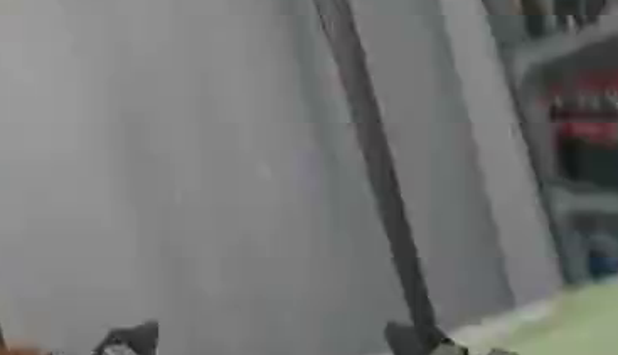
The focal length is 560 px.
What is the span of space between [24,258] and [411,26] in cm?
130.0

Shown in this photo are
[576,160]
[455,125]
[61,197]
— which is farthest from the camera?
[455,125]

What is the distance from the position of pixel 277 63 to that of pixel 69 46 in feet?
1.92

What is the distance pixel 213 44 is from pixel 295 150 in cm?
38.5

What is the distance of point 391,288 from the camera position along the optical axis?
5.616ft

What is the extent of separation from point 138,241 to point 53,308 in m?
0.31

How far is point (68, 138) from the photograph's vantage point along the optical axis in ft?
4.92

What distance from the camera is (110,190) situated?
60.16 inches

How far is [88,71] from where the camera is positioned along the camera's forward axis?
150.7 cm

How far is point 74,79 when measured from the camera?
4.921 ft

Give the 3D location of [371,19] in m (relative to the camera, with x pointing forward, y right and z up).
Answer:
(1.657, 0.173, 0.457)

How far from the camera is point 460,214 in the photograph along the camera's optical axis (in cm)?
173.0

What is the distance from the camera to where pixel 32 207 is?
1.48 m

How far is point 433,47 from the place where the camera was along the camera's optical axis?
5.565 feet

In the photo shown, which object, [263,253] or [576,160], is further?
[263,253]

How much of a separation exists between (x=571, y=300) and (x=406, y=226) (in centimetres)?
106.6

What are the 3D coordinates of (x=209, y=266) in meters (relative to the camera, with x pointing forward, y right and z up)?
(1.592, -0.292, -0.260)

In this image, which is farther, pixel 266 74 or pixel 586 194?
pixel 266 74

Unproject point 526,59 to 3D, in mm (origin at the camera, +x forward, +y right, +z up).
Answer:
(1378, 501, 274)

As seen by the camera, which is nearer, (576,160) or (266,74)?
(576,160)

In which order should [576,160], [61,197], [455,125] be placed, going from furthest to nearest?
[455,125] > [61,197] > [576,160]

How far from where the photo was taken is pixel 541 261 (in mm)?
1589

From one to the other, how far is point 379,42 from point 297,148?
0.39m
